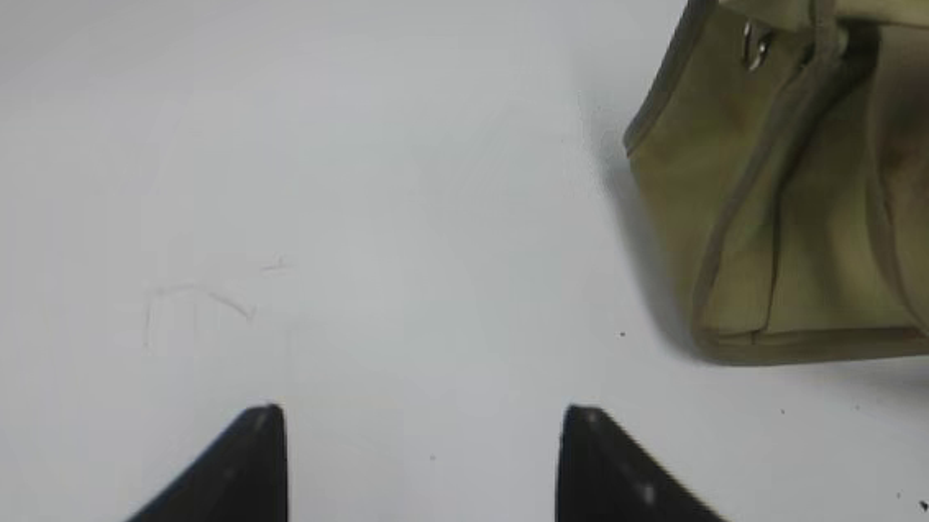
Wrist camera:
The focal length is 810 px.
Measured at the fingertips, my distance to the bag located at 777,138 is 27.2 centimeters.
